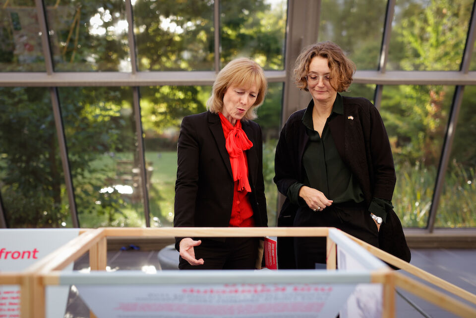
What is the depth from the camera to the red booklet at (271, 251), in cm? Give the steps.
Edge pixels: (270, 237), (270, 269)
Physical size across the view ≈ 13.8 cm
Apparent size = 269 - 237 = 32 px
Focal length ≈ 390 px
Distance from the camera = focal length × physical size / apparent size = 390 × 13.8 / 32 = 168.2 cm
